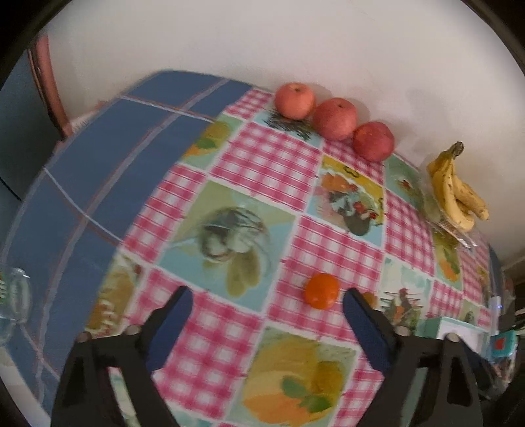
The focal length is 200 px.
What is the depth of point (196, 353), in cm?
15.4
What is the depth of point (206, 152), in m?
0.243
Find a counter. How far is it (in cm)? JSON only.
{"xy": [262, 157], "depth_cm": 25.2}
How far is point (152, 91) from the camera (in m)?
0.292
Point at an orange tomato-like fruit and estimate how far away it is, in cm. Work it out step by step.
Pixel: (321, 291)
Endpoints: (319, 310), (324, 272)
Size in pixels = √((324 − 319)² + (310 − 272)²) = 38 px
Real size ≈ 3.6 cm
Depth = focal length × real size / size in pixels = 200 × 3.6 / 38 = 18.9 cm
